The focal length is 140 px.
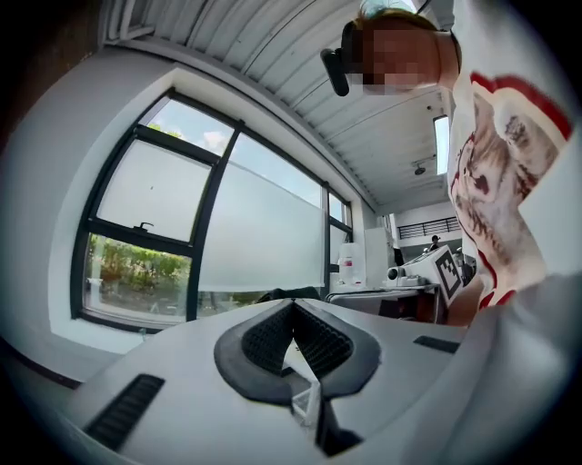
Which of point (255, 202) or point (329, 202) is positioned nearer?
point (255, 202)

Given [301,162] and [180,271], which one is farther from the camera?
[301,162]

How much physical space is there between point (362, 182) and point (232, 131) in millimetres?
2647

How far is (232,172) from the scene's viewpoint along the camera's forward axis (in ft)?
4.263

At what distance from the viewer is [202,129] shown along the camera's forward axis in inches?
43.38

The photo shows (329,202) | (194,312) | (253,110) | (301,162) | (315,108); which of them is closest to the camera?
(194,312)

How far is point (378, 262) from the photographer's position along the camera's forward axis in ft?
7.282

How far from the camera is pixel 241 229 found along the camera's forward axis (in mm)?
1278

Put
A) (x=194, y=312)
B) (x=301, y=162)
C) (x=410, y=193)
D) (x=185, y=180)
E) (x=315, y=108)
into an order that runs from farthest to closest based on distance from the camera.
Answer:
(x=410, y=193), (x=301, y=162), (x=315, y=108), (x=185, y=180), (x=194, y=312)

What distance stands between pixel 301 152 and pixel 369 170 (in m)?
1.490

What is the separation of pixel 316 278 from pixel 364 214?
1.855 m

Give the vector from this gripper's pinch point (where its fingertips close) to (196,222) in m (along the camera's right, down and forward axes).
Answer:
(-0.756, -0.125, 0.860)

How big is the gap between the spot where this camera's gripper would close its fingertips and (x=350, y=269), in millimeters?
1489

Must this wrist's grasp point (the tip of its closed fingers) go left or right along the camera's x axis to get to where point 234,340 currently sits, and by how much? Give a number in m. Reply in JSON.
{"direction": "left", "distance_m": 0.036}

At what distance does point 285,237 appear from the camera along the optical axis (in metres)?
1.631

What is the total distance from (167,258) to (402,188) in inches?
164.40

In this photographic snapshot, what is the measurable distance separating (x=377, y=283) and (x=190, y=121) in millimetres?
3528

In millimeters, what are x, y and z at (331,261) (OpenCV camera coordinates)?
(673, 498, 2186)

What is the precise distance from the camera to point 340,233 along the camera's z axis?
2582 millimetres

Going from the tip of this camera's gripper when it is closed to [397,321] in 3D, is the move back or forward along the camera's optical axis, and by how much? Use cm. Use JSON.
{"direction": "back", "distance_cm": 5.4}

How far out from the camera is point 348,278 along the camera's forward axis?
55.04 inches

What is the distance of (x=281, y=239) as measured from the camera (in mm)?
1591

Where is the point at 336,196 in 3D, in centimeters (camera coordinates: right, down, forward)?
(96.0, -71.9, 272.6)

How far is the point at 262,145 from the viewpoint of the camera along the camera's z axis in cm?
162.5

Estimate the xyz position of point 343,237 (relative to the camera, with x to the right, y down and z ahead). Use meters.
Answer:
(1.048, 0.129, 2.632)

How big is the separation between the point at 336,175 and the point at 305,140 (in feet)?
2.822

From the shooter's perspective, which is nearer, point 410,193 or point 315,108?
point 315,108
